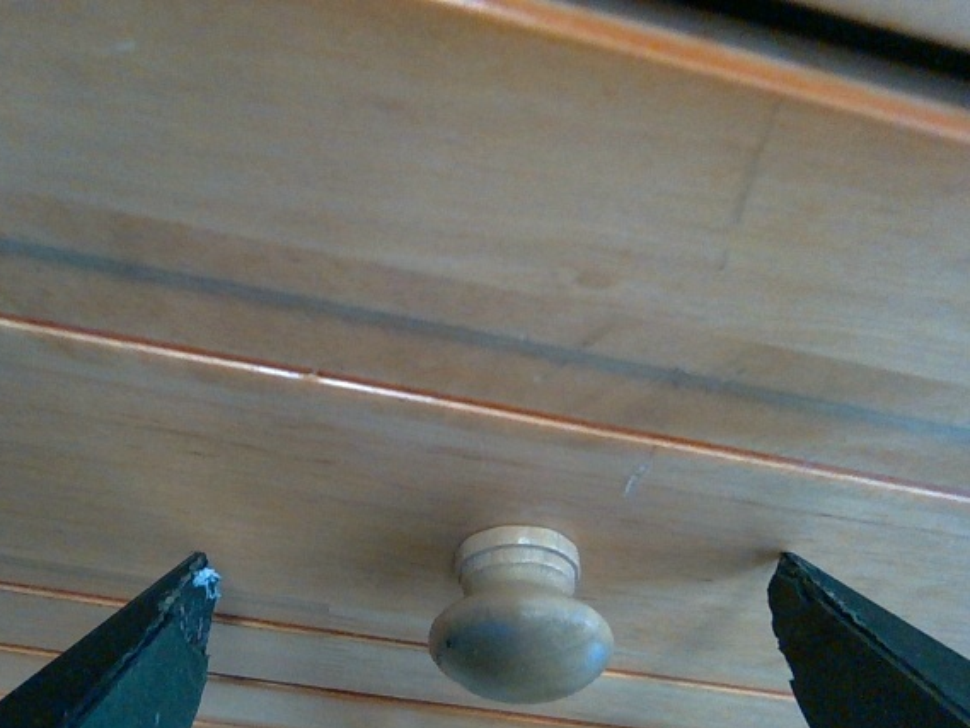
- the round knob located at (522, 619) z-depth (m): 0.086
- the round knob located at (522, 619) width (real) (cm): 2.1
